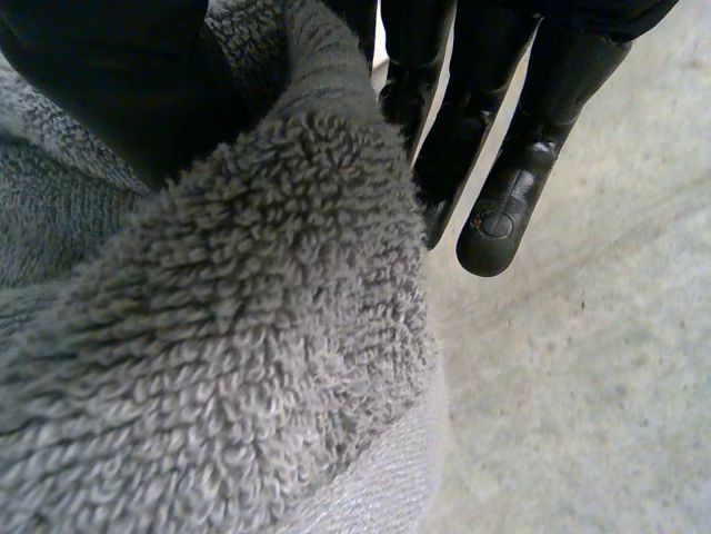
Does the spot at (x=692, y=514) fall at a range of less than 33 centimetres from the camera?
No
How far does the spot at (x=491, y=334) lie from the point of view of this shot, in centimeters?
70.3 centimetres
What's the range from the camera to the spot at (x=614, y=157), in centimeters?
70.0 centimetres
